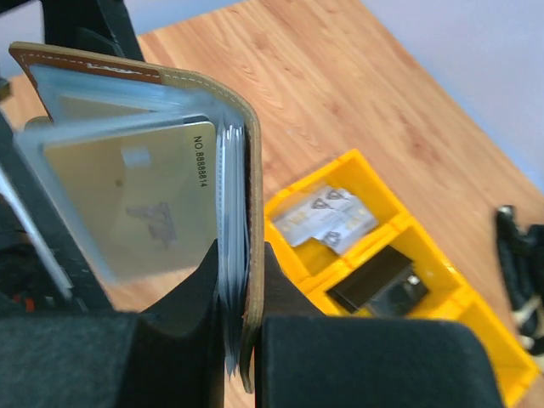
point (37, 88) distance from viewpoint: 12.1cm.
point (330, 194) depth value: 55.0cm.
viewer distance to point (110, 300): 44.6cm.
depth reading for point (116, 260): 17.7cm.
